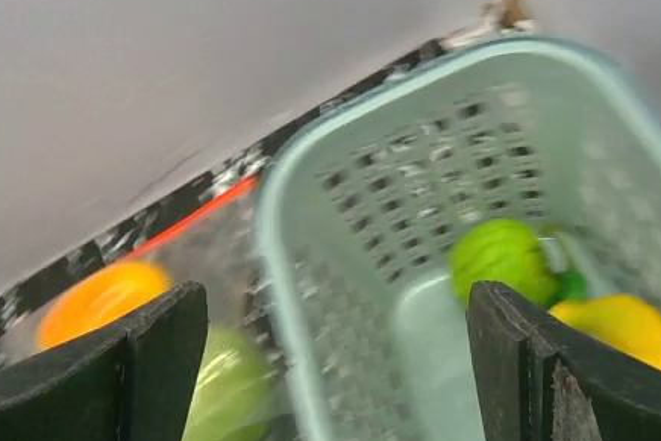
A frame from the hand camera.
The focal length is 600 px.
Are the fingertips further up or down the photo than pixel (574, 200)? Down.
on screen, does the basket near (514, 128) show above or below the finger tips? Above.
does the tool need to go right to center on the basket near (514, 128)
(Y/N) Y.
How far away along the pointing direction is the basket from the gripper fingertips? Approx. 184 millimeters.
